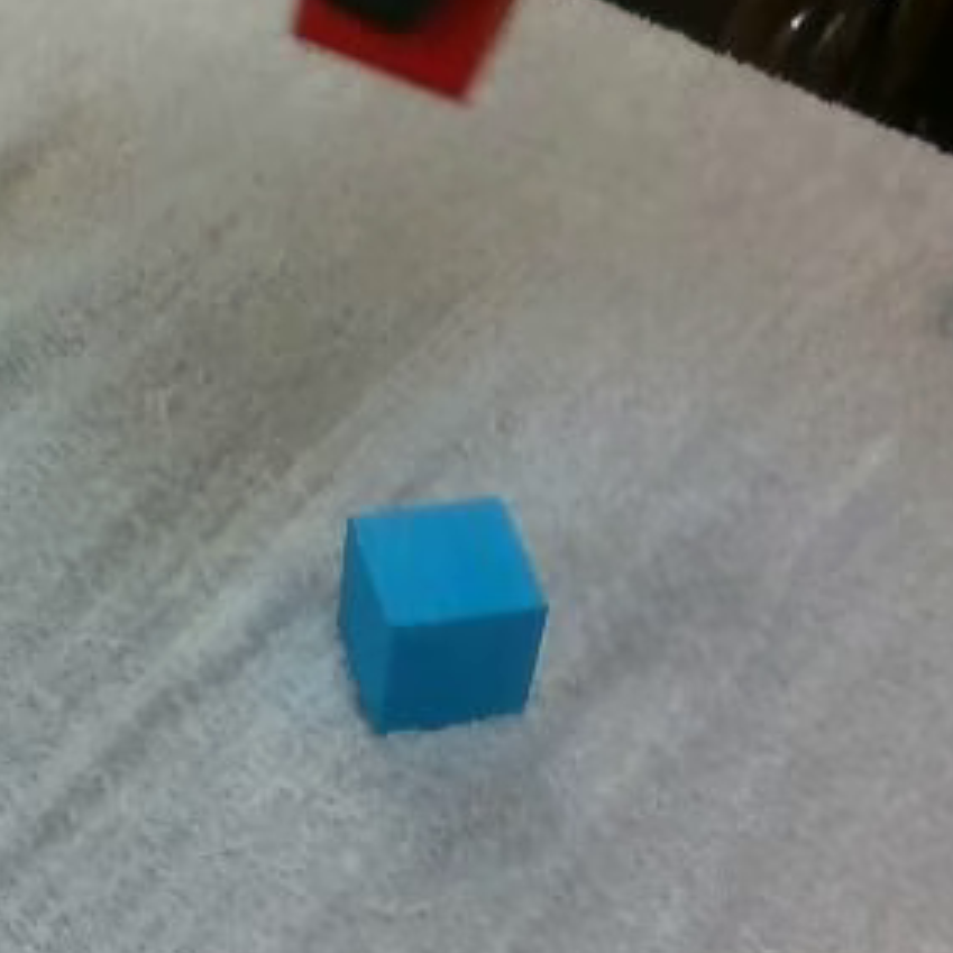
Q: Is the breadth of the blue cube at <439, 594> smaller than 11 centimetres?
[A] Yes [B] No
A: A
